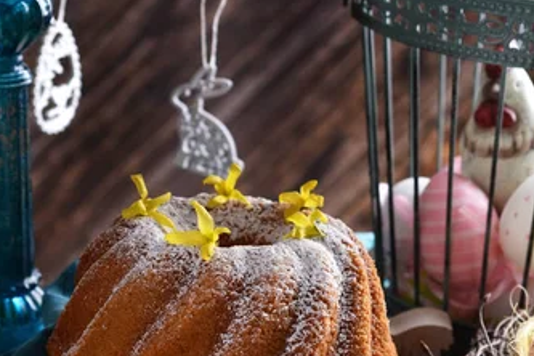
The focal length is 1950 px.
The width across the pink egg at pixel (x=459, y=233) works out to 4.5 centimeters.
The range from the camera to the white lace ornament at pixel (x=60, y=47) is 113.3 centimeters.
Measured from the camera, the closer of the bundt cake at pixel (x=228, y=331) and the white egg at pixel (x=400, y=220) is the bundt cake.
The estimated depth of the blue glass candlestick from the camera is 107.2 centimeters.
